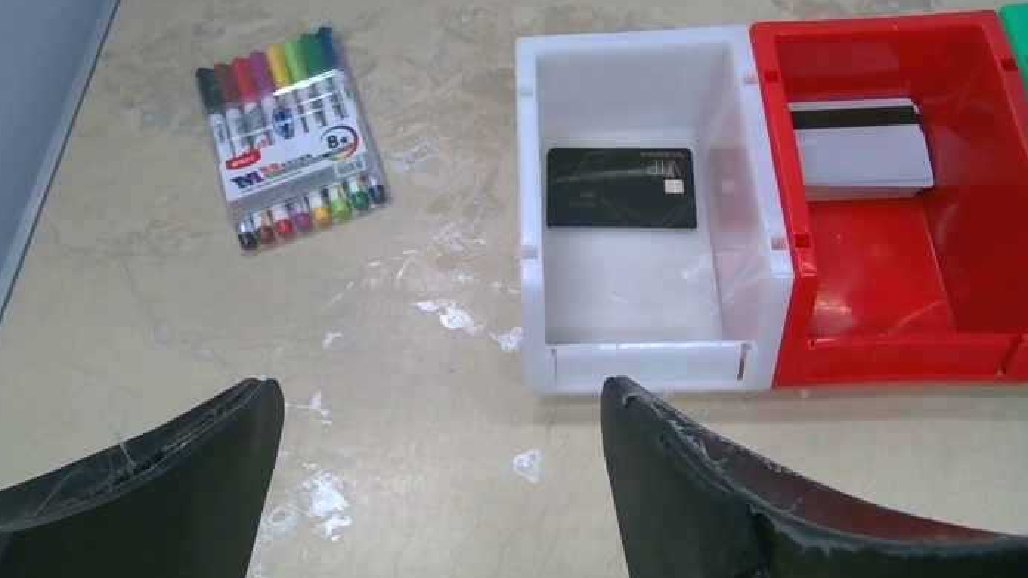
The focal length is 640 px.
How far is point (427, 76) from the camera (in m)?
0.428
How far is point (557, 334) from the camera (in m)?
0.358
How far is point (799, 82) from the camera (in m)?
0.351
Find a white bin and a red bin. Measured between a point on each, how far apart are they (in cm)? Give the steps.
White bin: at (656, 305), depth ~ 35.8 cm
Red bin: at (938, 272), depth ~ 34.6 cm
Offset across the image ~ 15.4 cm
Depth offset = 35.8 - 34.6 = 1.2 cm
Straight-line distance = sqrt(offset across the image**2 + depth offset**2) = sqrt(15.4**2 + 1.2**2) = 15.4 cm
